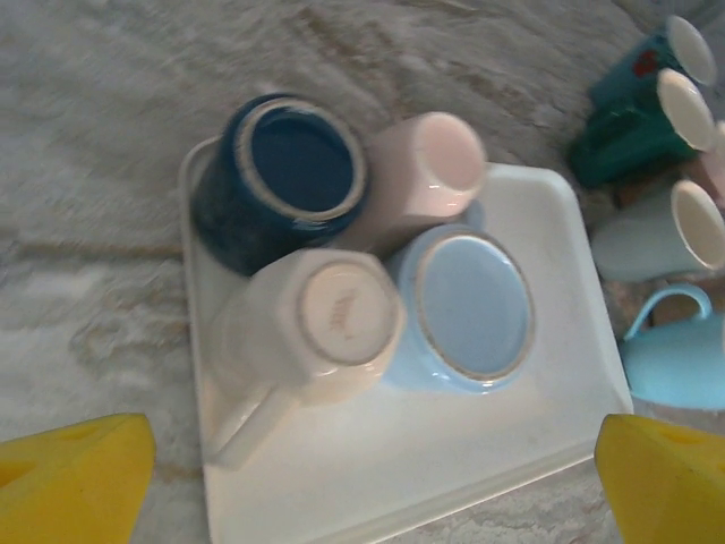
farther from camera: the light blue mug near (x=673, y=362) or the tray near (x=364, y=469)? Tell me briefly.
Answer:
the light blue mug
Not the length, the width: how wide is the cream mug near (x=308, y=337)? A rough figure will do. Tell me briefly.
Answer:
Something like 6 centimeters.
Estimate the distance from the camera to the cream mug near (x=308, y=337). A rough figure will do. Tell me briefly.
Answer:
The camera is 18 centimeters from the cream mug near (x=308, y=337).
